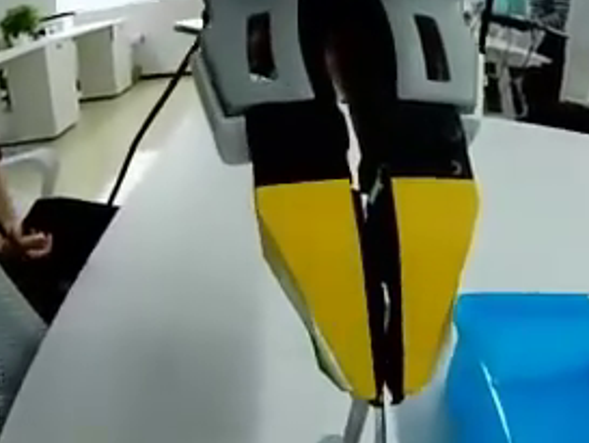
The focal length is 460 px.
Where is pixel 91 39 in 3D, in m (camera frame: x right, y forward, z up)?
(-1.786, 3.499, 1.629)

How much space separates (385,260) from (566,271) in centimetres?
28.6

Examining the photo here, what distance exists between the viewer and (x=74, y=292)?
0.284 m

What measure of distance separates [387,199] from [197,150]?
0.434m

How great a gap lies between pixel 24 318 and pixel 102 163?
2.461 metres

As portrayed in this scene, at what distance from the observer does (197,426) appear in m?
0.195

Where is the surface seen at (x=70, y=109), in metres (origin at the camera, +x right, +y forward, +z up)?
(-1.724, 3.142, 0.909)

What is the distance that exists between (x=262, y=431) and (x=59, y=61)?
3.464 meters

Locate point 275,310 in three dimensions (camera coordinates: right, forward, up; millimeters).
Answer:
(-12, 270, -53)

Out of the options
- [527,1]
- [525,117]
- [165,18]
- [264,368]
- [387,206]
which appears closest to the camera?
[387,206]

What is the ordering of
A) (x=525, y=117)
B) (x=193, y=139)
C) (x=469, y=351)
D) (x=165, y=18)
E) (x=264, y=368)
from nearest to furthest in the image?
(x=469, y=351) → (x=264, y=368) → (x=193, y=139) → (x=525, y=117) → (x=165, y=18)

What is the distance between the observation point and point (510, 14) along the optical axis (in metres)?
1.556

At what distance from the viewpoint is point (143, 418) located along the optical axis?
7.79 inches

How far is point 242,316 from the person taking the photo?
0.264 metres

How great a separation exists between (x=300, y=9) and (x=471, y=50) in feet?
0.159

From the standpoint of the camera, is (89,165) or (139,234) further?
(89,165)

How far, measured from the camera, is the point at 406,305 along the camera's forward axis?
0.090 m

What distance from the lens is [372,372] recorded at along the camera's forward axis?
8.7 cm

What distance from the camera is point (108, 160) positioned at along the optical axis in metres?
2.502

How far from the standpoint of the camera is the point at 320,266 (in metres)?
0.091

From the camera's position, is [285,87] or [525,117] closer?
[285,87]

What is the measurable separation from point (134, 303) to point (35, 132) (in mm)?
3364

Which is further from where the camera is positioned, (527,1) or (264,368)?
(527,1)
